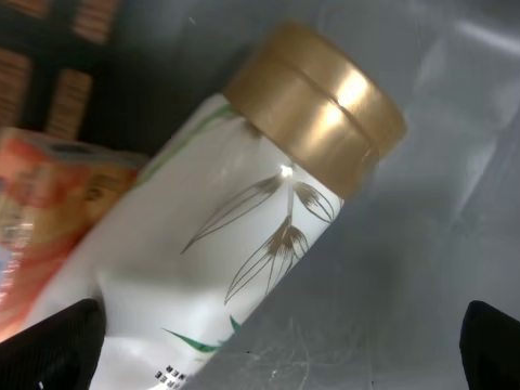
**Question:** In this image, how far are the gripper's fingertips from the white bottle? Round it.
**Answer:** 3 cm

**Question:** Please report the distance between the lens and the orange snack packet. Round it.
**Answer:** 9 cm

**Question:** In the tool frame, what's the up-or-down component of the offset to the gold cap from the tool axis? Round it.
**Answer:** 6 cm up

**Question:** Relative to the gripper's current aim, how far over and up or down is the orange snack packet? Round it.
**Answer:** 7 cm to the left / 2 cm up

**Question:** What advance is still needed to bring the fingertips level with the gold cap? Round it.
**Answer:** 1 cm

